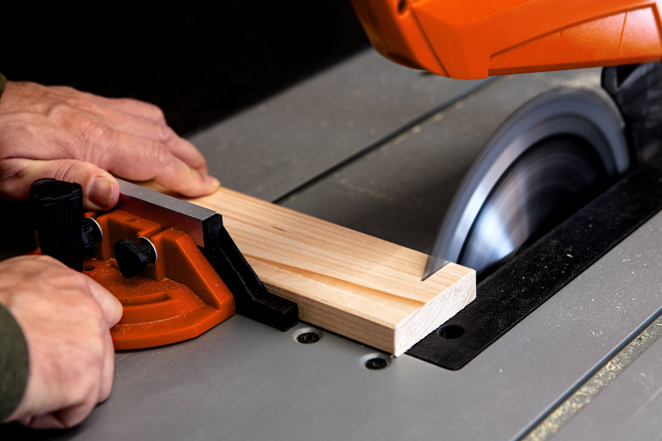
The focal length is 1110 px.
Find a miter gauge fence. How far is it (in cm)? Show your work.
Location: (155, 262)
Edge pixels: (30, 198), (292, 325)
Size in the image = √((292 − 30)² + (325 − 198)²) = 291 px
Physical size ≈ 17.6 cm
Depth = focal length × physical size ÷ size in the image = 1110 × 17.6 ÷ 291 = 67.1 cm
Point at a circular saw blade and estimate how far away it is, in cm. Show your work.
Location: (531, 177)
Edge pixels: (423, 278), (612, 104)
Size in the image = √((612 − 423)² + (278 − 104)²) = 257 px
Physical size ≈ 18.0 cm
Depth = focal length × physical size ÷ size in the image = 1110 × 18.0 ÷ 257 = 77.7 cm
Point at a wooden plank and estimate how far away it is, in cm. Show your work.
Location: (341, 274)
Edge pixels: (151, 186), (447, 318)
Size in the image = √((447 − 151)² + (318 − 186)²) = 324 px
Physical size ≈ 19.7 cm
Depth = focal length × physical size ÷ size in the image = 1110 × 19.7 ÷ 324 = 67.5 cm
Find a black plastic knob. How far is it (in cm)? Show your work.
Location: (59, 219)
Edge pixels: (50, 178), (70, 267)
Size in the image = √((70 − 50)² + (267 − 178)²) = 91 px
Physical size ≈ 5.2 cm
Depth = focal length × physical size ÷ size in the image = 1110 × 5.2 ÷ 91 = 63.4 cm
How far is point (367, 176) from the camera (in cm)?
90.5
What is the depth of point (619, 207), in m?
0.782
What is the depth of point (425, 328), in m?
0.646
